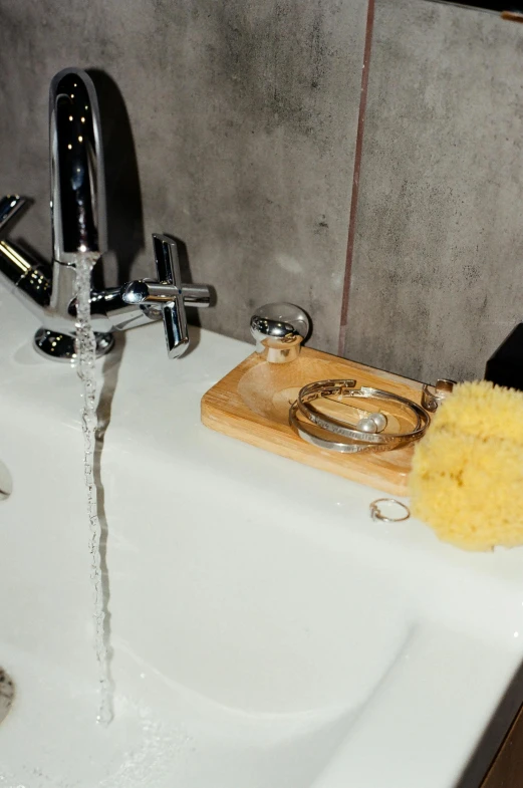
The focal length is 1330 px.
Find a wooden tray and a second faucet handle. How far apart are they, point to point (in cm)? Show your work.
Wooden tray: at (272, 398), depth: about 71.9 cm
Second faucet handle: at (169, 294), depth: about 70.8 cm
Gap across the image: about 7.8 cm
Depth gap = 71.9 - 70.8 = 1.1 cm
Straight-line distance = sqrt(gap across the image^2 + depth gap^2) = sqrt(7.8^2 + 1.1^2) = 7.9 cm
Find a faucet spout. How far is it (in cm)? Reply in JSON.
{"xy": [75, 167], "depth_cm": 65.4}
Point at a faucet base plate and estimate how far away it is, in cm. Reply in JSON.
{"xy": [66, 344], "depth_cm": 75.5}
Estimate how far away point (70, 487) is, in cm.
70.6
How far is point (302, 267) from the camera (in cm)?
73.3
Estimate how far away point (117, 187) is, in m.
0.768
